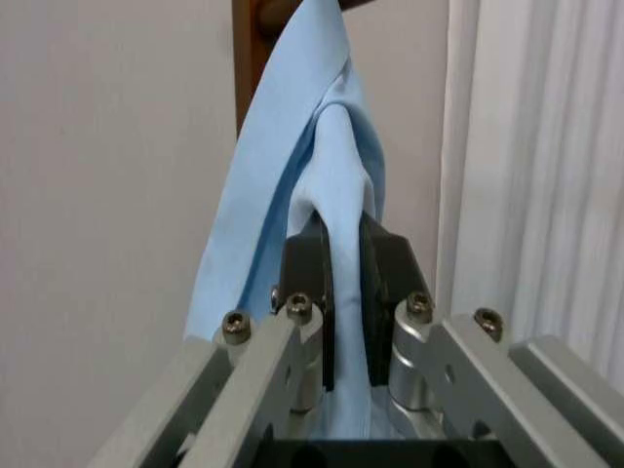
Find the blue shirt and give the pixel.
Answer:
[312,146]

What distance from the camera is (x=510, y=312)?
500 millimetres
